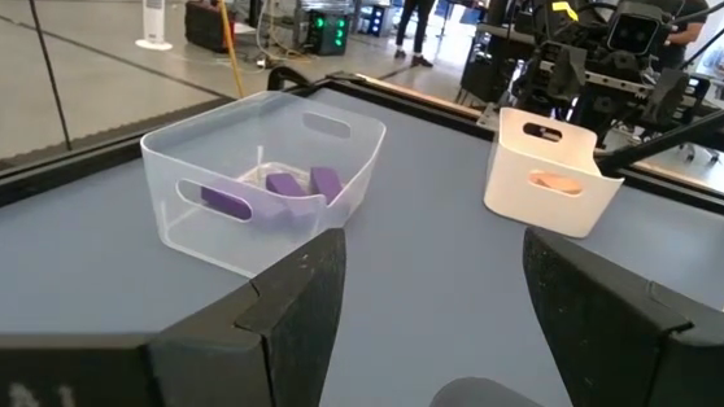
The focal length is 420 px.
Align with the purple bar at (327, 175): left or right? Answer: left
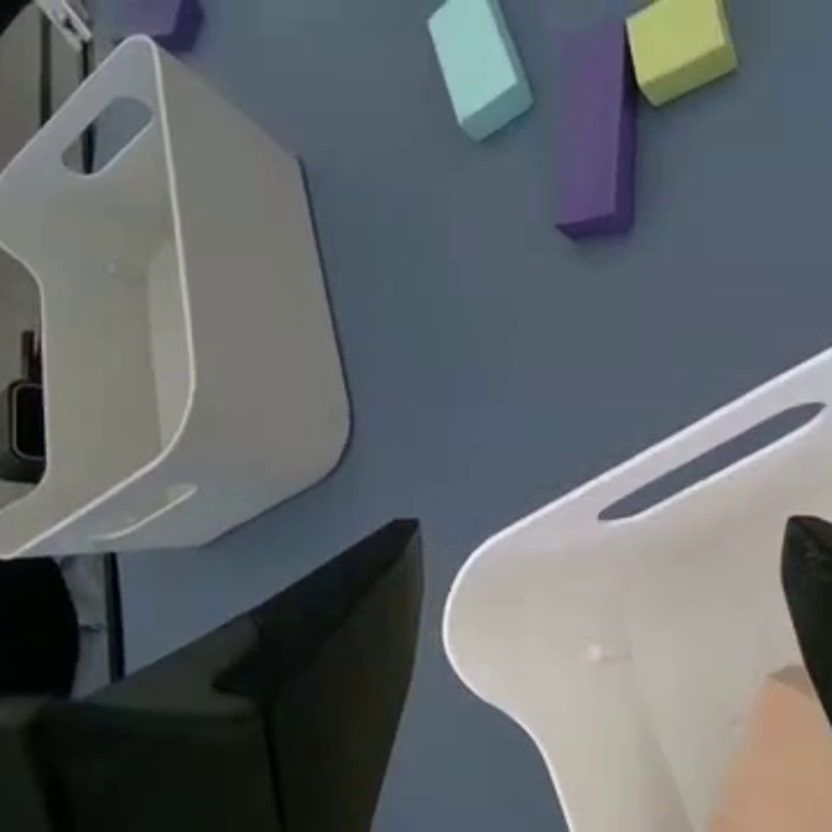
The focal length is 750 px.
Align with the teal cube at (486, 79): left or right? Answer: left
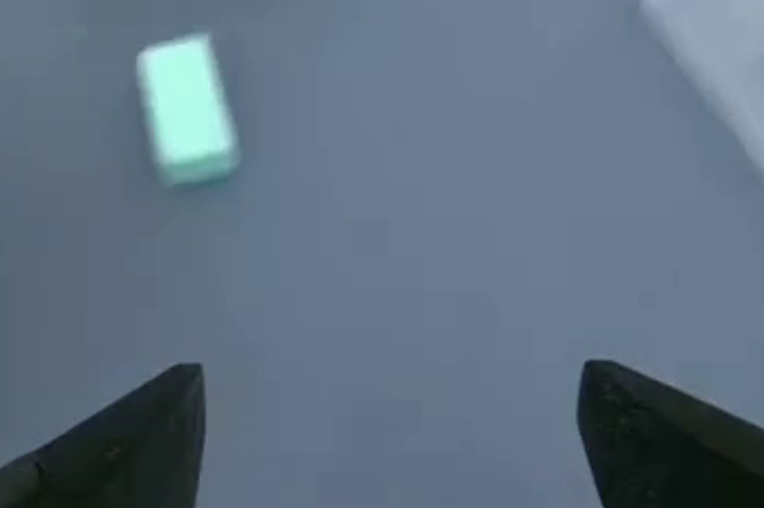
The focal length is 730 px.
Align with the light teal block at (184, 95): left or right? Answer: left
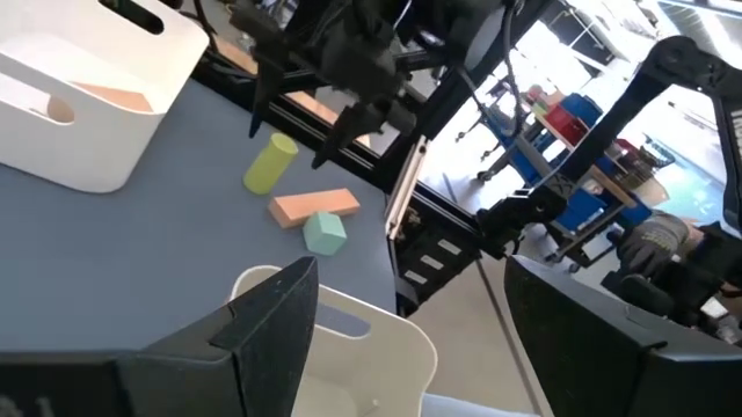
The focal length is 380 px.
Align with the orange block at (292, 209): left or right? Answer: left
